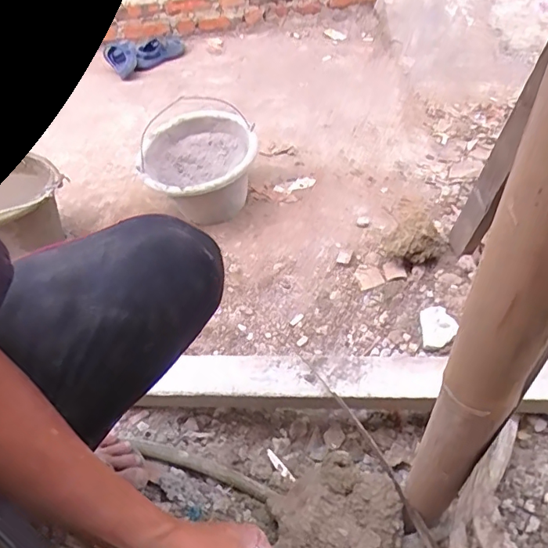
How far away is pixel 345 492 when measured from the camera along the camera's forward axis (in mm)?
619

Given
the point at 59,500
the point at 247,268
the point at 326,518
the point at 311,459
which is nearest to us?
the point at 59,500

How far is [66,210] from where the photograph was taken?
47.62 inches

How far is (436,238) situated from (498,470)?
48.3cm

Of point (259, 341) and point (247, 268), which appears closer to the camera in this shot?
point (259, 341)

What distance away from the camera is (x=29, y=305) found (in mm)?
412

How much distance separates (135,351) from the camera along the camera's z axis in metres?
0.421

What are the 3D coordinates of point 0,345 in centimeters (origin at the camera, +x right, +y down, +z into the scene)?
(-22.3, 5.8, 40.6)

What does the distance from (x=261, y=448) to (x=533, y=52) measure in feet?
4.411

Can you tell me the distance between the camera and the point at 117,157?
4.406 ft

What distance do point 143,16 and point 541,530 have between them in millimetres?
1715

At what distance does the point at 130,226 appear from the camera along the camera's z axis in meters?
0.440

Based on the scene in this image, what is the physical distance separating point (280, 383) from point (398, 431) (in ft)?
0.748

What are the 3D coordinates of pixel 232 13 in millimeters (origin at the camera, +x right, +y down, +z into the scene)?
(-137, -865, 1656)

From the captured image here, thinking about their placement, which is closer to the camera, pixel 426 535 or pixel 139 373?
pixel 139 373

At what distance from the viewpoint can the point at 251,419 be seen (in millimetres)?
821

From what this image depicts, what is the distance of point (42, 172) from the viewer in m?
1.046

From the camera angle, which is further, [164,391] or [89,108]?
[89,108]

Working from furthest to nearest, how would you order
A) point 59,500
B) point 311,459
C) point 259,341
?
point 259,341 > point 311,459 > point 59,500

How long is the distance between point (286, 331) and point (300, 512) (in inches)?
14.39

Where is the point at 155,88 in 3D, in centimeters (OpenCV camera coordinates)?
(-35.8, -56.1, 150.3)

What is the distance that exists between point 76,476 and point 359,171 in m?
1.005

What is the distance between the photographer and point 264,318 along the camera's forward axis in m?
0.966
